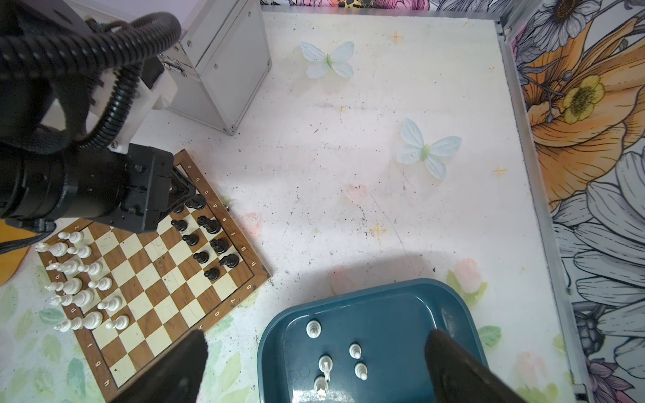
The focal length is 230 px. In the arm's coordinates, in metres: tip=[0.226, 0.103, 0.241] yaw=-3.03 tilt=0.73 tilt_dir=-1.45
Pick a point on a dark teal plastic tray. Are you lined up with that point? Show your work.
Dark teal plastic tray: pixel (386, 318)
Where the gripper would land if lowered straight down: (315, 301)
Gap right in the picture ≈ 0.098 m
Gap up in the picture ≈ -0.026 m
Picture right, in the arm's axes = (cos(yaw), sin(yaw)) = (cos(-3.03), sin(-3.03)) = (-0.994, -0.111)
Picture up, in the arm's axes = (-sin(yaw), cos(yaw)) = (0.111, -0.994)
Move = gap right * picture right + gap up * picture up = 0.098 * (-0.994, -0.111) + (-0.026) * (0.111, -0.994) = (-0.100, 0.015) m
New position = tip + move = (0.226, 0.103) + (-0.100, 0.015) = (0.126, 0.118) m
Length of the move = sqrt((-0.100)^2 + 0.015^2) = 0.101 m
Lined up (within 0.02 m)? 0.101 >= 0.02, so no
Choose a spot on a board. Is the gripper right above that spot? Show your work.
Board: pixel (175, 301)
Where the gripper would land if lowered straight down: (315, 301)
Gap right in the picture ≈ -0.190 m
Gap up in the picture ≈ -0.003 m
Picture right, in the arm's axes = (cos(yaw), sin(yaw)) = (cos(-3.03), sin(-3.03)) = (-0.994, -0.111)
Picture up, in the arm's axes = (-sin(yaw), cos(yaw)) = (0.111, -0.994)
Move = gap right * picture right + gap up * picture up = -0.190 * (-0.994, -0.111) + (-0.003) * (0.111, -0.994) = (0.189, 0.024) m
New position = tip + move = (0.226, 0.103) + (0.189, 0.024) = (0.415, 0.127) m
Length of the move = sqrt(0.189^2 + 0.024^2) = 0.191 m
Lined up (within 0.02 m)? 0.191 >= 0.02, so no
